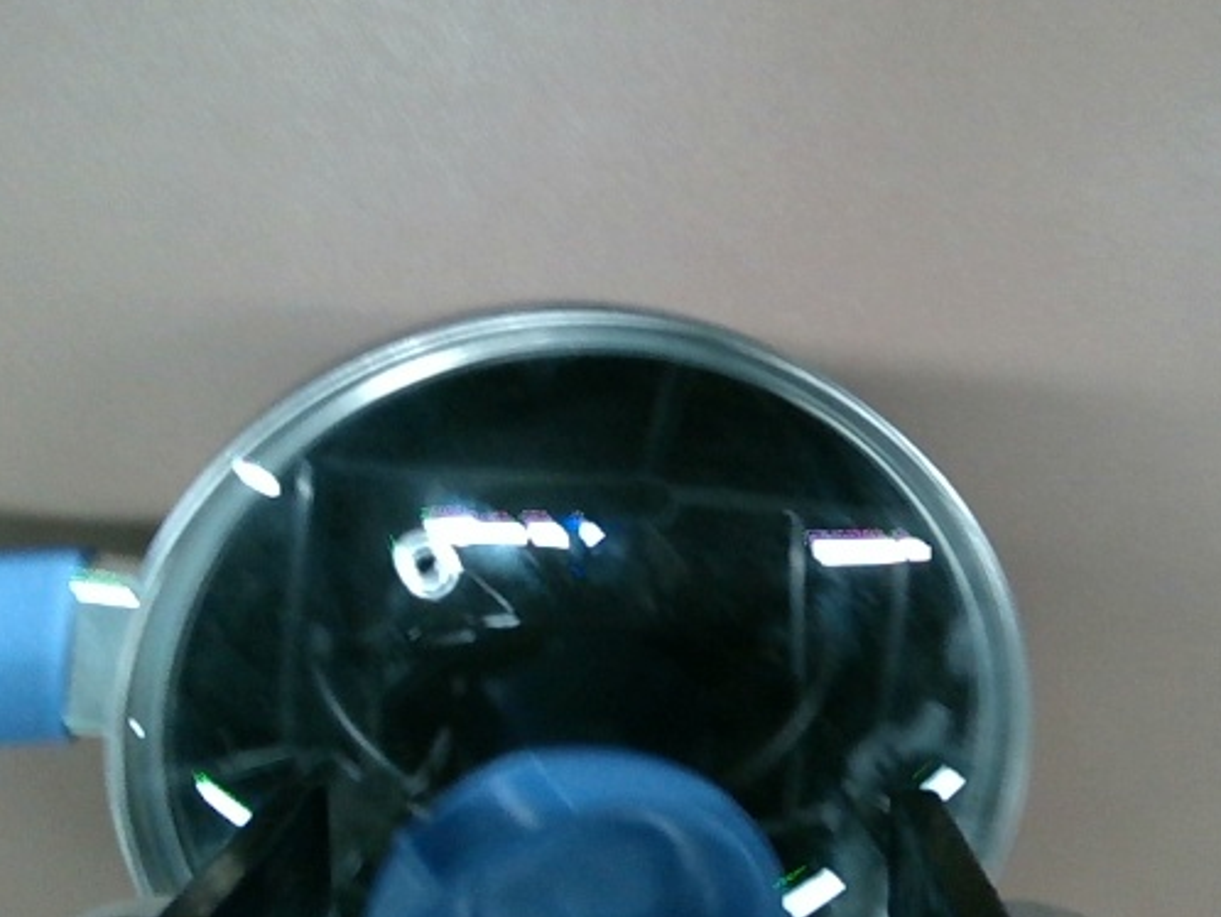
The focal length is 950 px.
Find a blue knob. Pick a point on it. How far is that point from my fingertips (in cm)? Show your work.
Where the fingertips would meet: at (612, 806), depth ≈ 16.4 cm
Blue knob: at (577, 891), depth ≈ 14.5 cm
Forward = object depth - fingertip depth = 14.5 - 16.4 = -1.9 cm
Right of the fingertips ≈ -0.4 cm
Down from the fingertips ≈ 0.6 cm
Distance = sqrt(forward^2 + right^2 + down^2) = sqrt((-1.9)^2 + (-0.4)^2 + 0.6^2) = 2.0 cm
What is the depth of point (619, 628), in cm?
19.5
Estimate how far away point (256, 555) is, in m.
0.18
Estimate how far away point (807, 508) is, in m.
0.20
